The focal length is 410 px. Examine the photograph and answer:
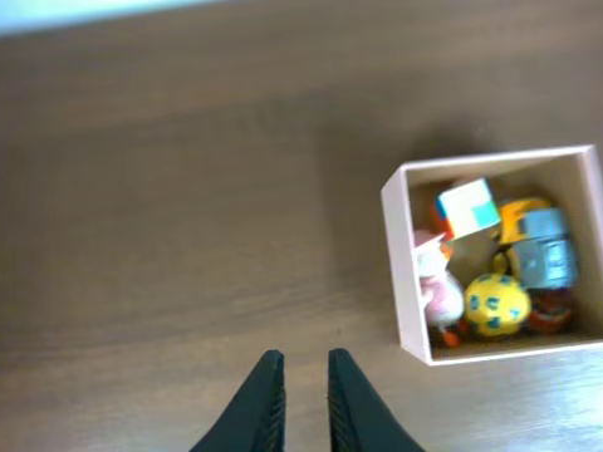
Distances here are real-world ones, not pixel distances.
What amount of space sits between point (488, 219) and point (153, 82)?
42.7cm

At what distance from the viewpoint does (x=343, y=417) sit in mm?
66

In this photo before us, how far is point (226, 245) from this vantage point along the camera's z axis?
48.1 cm

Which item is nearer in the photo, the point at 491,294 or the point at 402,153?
the point at 491,294

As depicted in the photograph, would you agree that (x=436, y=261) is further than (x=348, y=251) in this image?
No

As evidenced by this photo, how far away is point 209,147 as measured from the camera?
0.50 metres

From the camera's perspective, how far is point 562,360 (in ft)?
1.50

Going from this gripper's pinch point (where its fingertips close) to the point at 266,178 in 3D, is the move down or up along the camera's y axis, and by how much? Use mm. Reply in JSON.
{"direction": "up", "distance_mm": 90}

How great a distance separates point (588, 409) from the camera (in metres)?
0.45

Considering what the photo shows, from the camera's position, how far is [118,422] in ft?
1.49

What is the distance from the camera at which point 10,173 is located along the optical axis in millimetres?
497

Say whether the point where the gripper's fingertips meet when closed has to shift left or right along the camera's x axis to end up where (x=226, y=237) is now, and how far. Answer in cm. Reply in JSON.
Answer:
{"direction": "left", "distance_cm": 8.9}

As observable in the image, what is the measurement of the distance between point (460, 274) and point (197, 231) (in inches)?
12.24

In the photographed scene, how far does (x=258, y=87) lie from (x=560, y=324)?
17.19 inches

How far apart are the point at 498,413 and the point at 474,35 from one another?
459mm

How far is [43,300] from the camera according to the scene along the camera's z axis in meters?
0.47

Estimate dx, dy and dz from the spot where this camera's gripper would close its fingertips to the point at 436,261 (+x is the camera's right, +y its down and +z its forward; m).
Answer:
(0.141, 0.004, 0.330)

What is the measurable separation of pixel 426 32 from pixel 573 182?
260mm

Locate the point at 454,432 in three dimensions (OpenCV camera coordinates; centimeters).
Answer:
(17.0, 23.1, 44.8)

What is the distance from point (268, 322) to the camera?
1.535 feet

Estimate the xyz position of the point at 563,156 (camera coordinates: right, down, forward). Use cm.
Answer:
(26.5, -7.1, 40.4)

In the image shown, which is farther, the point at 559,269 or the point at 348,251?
the point at 348,251

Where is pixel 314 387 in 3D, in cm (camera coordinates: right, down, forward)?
(1.5, 18.1, 45.7)

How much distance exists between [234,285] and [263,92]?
23.9 cm

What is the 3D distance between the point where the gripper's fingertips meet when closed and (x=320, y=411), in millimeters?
398
